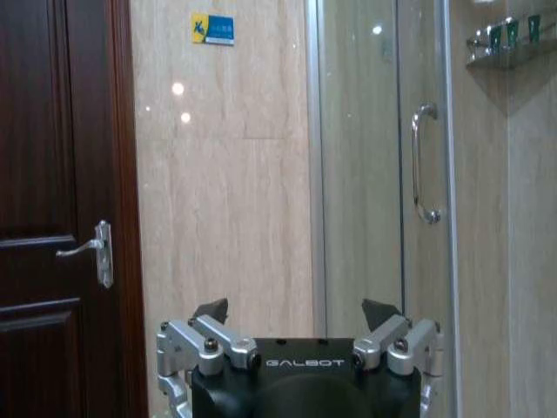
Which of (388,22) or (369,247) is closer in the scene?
(388,22)

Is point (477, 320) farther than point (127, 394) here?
Yes

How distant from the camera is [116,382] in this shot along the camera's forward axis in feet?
2.802

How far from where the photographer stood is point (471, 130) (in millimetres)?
1098

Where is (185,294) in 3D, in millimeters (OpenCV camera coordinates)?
(-266, 178, 813)

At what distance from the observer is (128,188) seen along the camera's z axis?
0.756 metres

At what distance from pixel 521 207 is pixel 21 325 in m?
1.710

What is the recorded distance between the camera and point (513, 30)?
103.1cm

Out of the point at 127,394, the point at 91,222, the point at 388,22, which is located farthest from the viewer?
the point at 91,222

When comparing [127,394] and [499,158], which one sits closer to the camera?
[127,394]

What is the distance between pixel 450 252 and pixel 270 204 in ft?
1.684

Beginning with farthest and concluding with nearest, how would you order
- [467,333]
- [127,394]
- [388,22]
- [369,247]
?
1. [467,333]
2. [127,394]
3. [369,247]
4. [388,22]

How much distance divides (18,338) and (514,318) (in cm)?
170.6

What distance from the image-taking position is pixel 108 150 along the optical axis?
0.842 m

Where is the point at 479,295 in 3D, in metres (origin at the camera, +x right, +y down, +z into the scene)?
(0.798, 0.249, 1.111)

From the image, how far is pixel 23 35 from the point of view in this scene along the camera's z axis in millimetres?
790

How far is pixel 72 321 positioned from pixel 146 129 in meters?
0.477

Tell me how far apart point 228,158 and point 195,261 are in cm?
24.6

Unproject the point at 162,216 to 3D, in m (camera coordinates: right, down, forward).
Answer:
(-0.326, 0.009, 0.797)

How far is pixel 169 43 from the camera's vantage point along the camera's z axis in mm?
803

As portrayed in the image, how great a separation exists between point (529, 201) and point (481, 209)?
0.157 metres

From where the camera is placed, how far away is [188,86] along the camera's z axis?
81.5 cm

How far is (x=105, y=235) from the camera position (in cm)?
83.7
